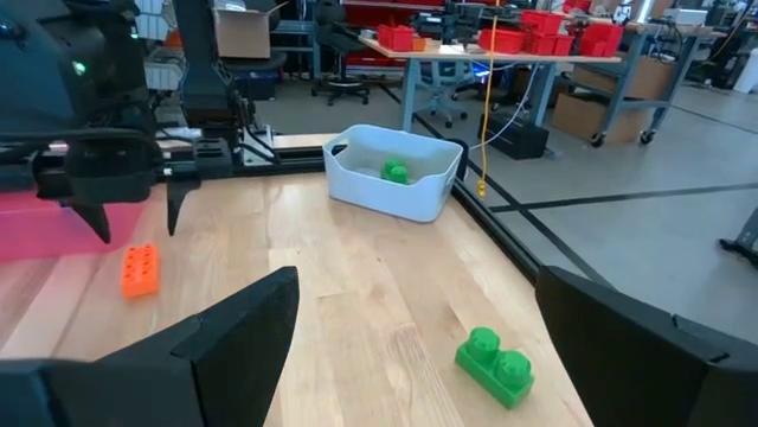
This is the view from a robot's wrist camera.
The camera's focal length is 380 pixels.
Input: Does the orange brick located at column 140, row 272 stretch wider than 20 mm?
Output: Yes.
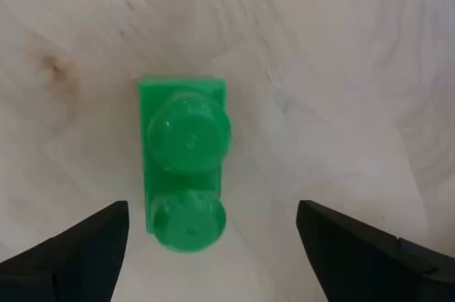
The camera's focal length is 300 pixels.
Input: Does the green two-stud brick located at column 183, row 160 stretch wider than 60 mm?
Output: No.
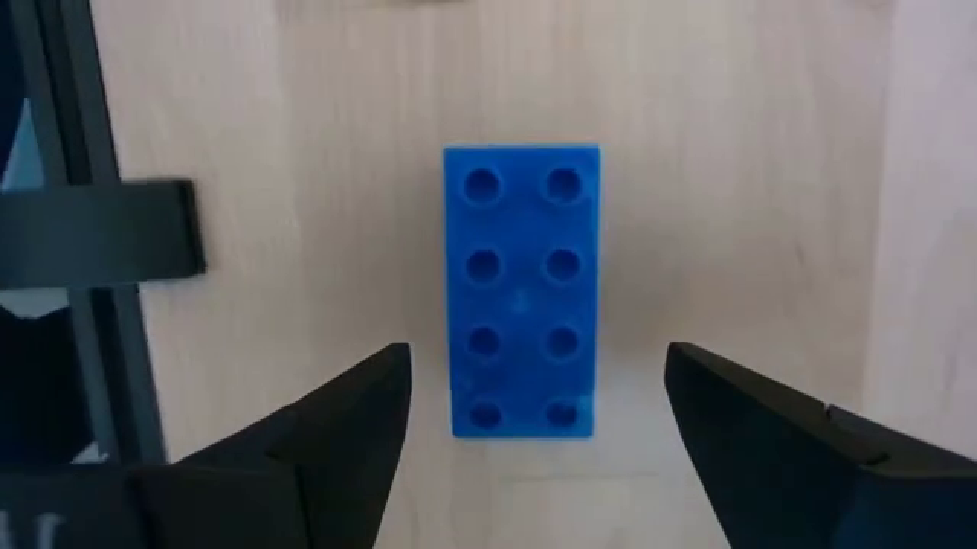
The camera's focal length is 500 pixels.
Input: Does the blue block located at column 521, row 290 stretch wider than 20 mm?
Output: Yes.
